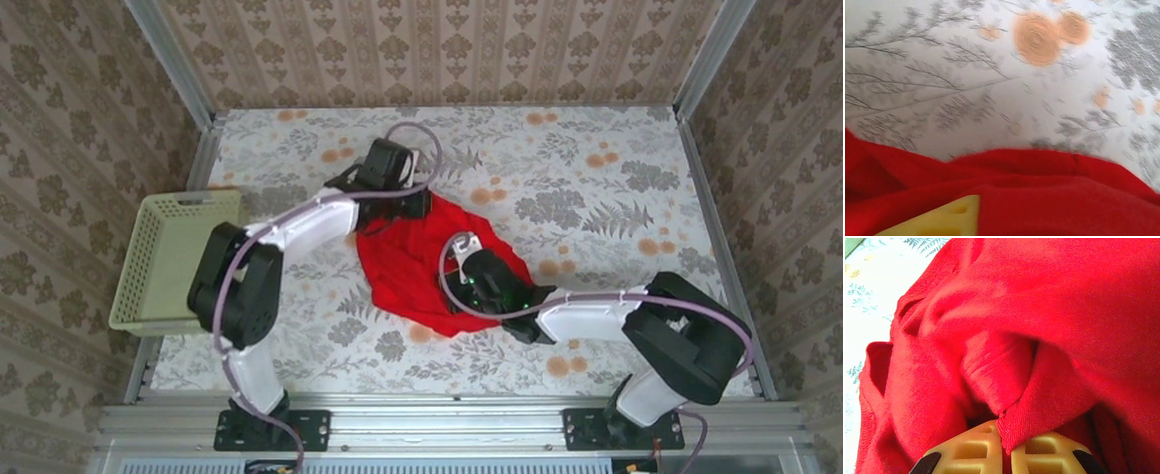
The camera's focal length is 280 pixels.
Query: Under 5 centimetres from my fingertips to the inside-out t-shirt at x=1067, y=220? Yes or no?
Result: Yes
